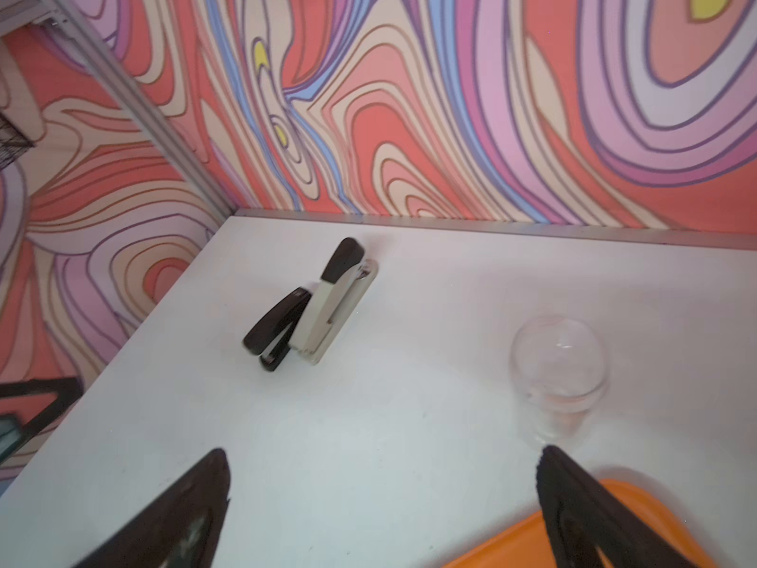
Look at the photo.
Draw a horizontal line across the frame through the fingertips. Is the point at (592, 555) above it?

no

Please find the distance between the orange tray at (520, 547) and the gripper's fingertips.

21.2cm

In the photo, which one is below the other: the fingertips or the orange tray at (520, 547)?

the orange tray at (520, 547)

